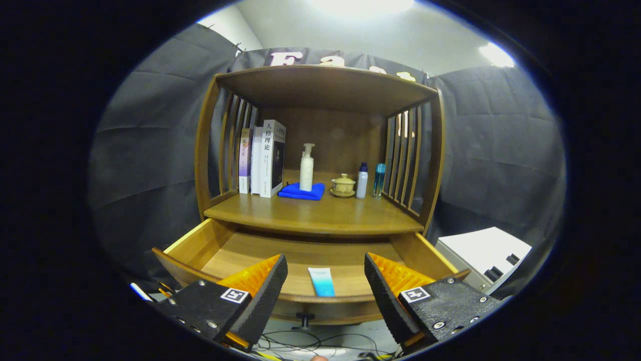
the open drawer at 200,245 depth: 10 inches
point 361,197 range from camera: 22 inches
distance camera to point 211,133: 30 inches
